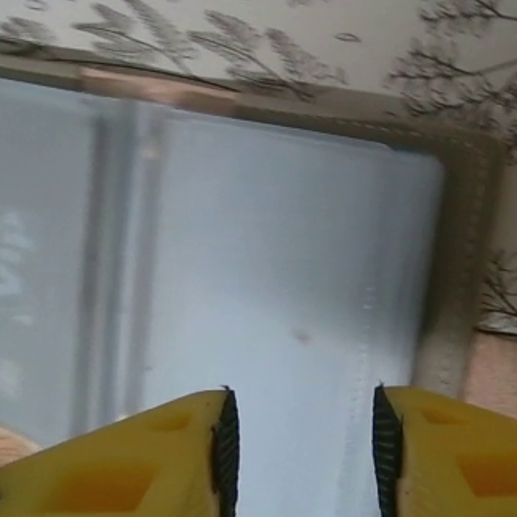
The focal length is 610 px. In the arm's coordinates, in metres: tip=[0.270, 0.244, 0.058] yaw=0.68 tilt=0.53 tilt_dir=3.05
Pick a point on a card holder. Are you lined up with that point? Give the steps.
Card holder: at (185, 262)
Going straight down, the gripper lands at: (370, 344)
Error right in the image ~ -0.043 m
Error up in the image ~ 0.015 m
Image right, in the arm's axes = (cos(yaw), sin(yaw)) = (cos(0.68), sin(0.68)) = (0.778, 0.629)
Image up, in the arm's axes = (-sin(yaw), cos(yaw)) = (-0.629, 0.778)
Move = error right * image right + error up * image up = -0.043 * (0.778, 0.629) + 0.015 * (-0.629, 0.778) = (-0.043, -0.015) m
Goal = tip + move = (0.270, 0.244) + (-0.043, -0.015) = (0.227, 0.229) m
Distance to move = sqrt((-0.043)**2 + (-0.015)**2) = 0.046 m
Lined up (within 0.02 m)? 0.046 >= 0.02, so no
